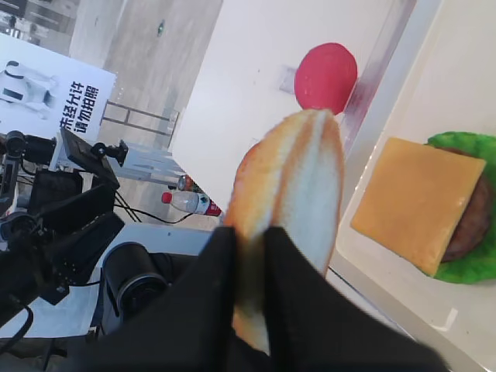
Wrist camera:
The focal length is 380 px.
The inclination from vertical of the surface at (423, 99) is 88 degrees.
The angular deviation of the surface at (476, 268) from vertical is 85 degrees.
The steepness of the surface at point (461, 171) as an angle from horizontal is 9 degrees.
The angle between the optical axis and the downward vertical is 55 degrees.
